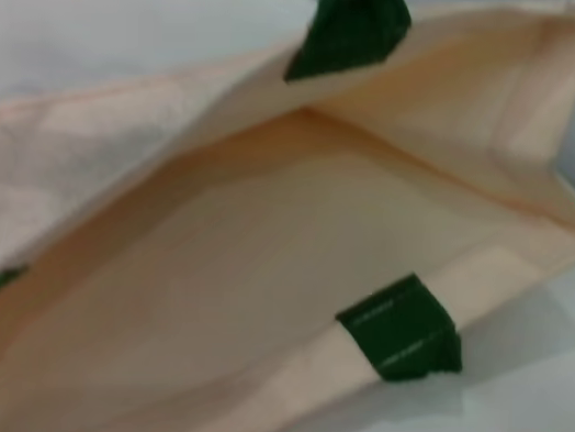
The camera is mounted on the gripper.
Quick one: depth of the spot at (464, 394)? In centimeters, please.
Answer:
29.3 centimeters
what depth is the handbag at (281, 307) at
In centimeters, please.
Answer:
31.6 centimeters
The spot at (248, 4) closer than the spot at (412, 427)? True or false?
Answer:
false
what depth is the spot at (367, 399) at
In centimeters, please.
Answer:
28.9 centimeters
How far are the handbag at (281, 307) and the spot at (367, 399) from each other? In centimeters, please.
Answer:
5.9 centimeters
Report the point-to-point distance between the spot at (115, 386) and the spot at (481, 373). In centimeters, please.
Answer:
16.1 centimeters
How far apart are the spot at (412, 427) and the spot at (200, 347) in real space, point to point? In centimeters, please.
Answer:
9.8 centimeters
